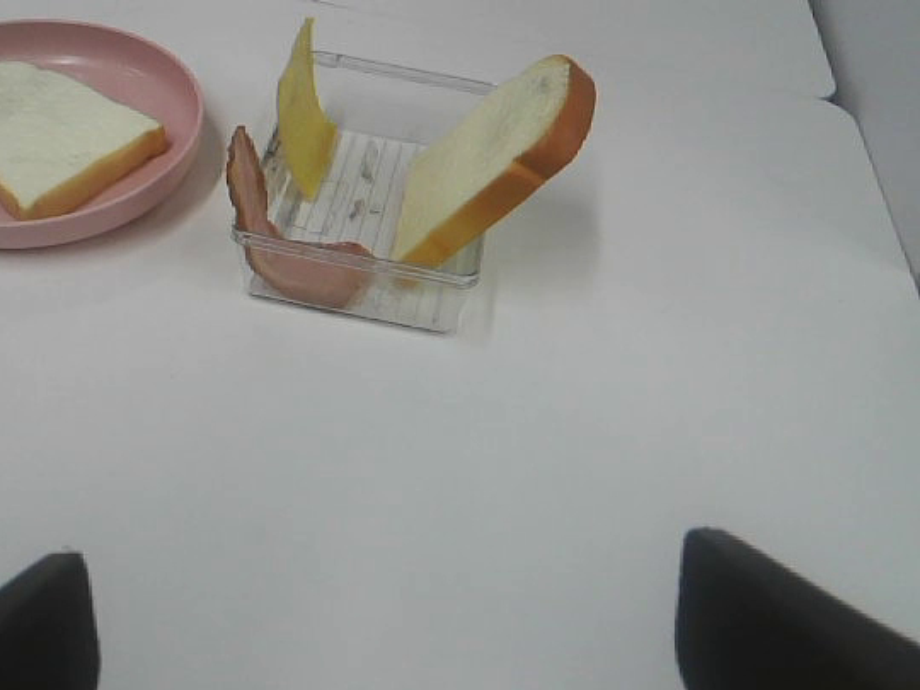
How far is the bacon strip near [331, 285] beyond where the jaws currently end, along the gripper axis?
A: 13.8 in B: 9.5 in C: 20.2 in
-> A: 13.8 in
Verify: TCP axis passes within 1 in of the bacon strip near [331, 285].
A: No B: Yes
-> A: No
